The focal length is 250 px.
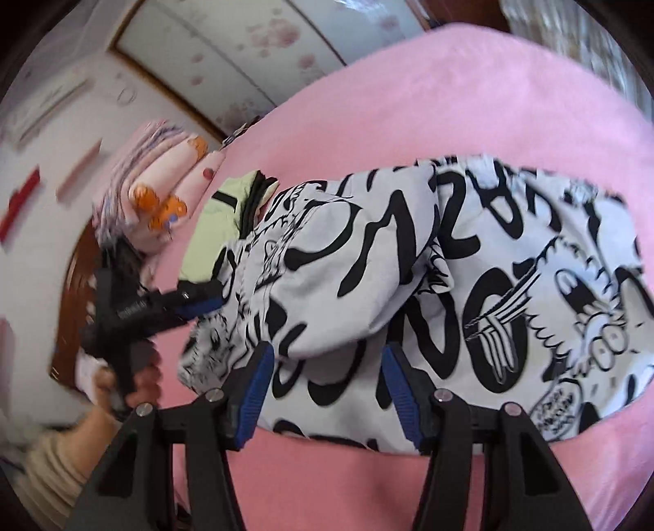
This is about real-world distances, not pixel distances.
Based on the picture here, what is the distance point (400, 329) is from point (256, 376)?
14.3 cm

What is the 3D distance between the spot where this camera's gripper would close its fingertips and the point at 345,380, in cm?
9.5

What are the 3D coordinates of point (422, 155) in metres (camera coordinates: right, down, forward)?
(0.135, -0.180, 0.307)

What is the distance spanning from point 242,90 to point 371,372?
2.385 meters

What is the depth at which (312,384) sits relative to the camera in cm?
22.5

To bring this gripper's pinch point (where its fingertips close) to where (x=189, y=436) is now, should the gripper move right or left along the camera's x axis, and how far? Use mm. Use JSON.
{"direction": "left", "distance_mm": 41}

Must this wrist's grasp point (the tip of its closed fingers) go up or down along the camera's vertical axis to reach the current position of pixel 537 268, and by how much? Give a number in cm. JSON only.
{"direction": "up", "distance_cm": 4.7}

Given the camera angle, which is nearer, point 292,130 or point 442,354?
point 442,354

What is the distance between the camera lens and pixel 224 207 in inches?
23.35

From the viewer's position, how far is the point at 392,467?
0.157m

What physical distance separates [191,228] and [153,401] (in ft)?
2.923

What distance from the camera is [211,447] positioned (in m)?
0.052

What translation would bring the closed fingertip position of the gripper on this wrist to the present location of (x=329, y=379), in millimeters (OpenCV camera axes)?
(0, 54, 88)

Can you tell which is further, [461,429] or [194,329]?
[194,329]

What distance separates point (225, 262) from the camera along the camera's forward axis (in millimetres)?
429

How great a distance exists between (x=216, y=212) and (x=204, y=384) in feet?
1.477

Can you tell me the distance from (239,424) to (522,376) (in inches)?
7.14

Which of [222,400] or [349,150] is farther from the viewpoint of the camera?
[349,150]

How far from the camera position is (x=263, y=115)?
1.870 m

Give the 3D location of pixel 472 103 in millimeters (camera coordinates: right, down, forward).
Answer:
(251, -308, 297)

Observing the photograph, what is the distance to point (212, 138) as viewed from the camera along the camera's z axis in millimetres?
1988

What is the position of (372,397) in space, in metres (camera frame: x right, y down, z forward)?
(0.037, 0.095, 0.187)

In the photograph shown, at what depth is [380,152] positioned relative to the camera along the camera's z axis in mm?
372

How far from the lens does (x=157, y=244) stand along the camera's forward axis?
1143mm

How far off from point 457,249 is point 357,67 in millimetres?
1113

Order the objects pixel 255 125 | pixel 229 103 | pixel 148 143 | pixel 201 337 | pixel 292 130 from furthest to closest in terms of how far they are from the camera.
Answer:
1. pixel 229 103
2. pixel 255 125
3. pixel 148 143
4. pixel 292 130
5. pixel 201 337

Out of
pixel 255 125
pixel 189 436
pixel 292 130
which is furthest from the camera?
pixel 255 125
